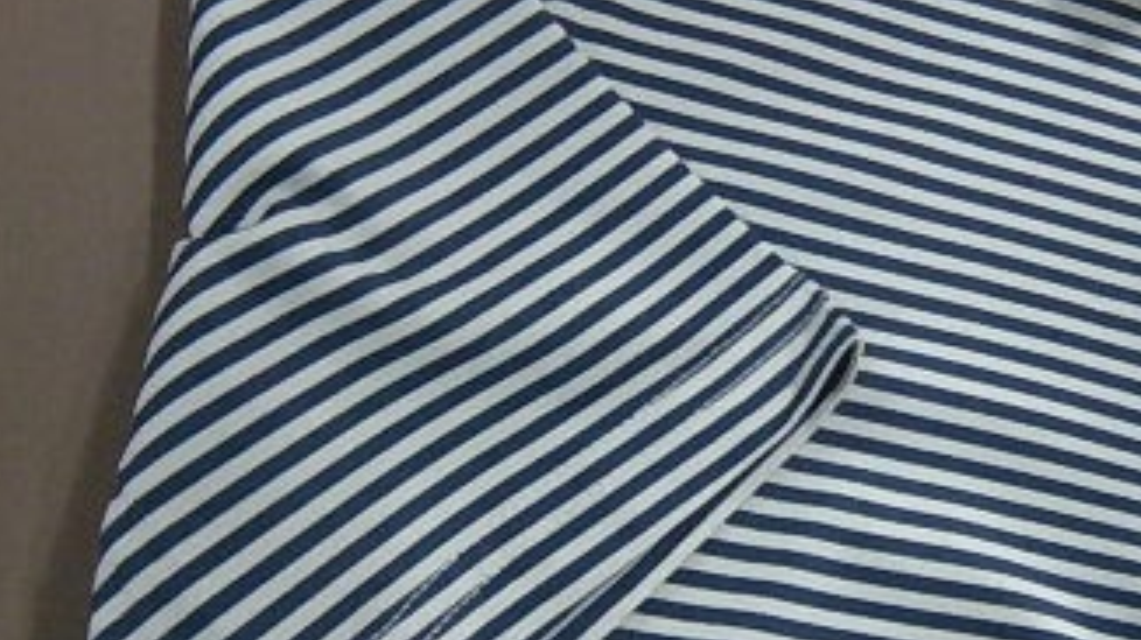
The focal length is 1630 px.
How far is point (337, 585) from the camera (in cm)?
26.2
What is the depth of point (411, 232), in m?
0.28
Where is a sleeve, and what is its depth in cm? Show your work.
Position in the image: (474, 358)
Opposite edges: (157, 305), (839, 405)
Apparent size = √((839 - 157)² + (405 - 305)²) = 689 px
True size ≈ 12.0 cm
Depth = focal length × true size / apparent size = 1630 × 12.0 / 689 = 28.4 cm
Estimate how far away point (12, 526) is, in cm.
25.9
